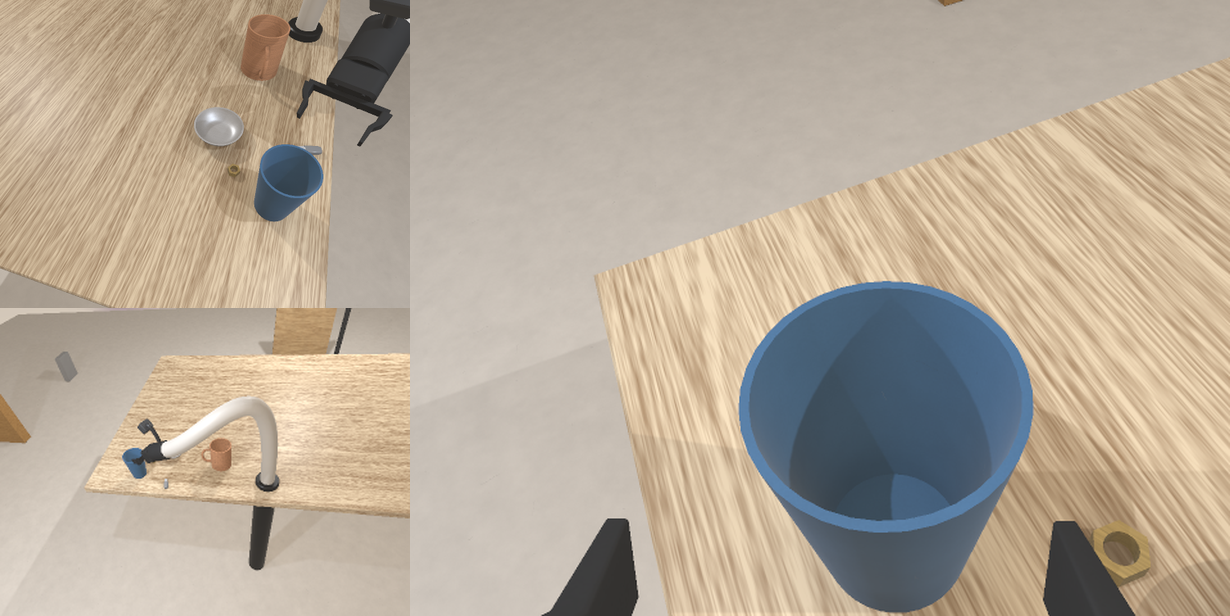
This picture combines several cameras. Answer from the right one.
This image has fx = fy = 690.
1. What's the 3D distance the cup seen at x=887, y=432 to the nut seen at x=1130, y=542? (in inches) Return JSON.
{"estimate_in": 3.9}
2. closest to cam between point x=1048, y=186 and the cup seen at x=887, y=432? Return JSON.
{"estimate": "cup seen at x=887, y=432"}
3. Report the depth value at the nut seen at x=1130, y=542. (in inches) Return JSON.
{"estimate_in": 10.3}
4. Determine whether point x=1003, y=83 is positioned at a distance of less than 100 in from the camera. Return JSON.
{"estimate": true}
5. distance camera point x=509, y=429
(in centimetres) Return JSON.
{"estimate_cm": 121.6}
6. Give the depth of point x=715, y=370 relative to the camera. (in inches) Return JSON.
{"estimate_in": 13.5}
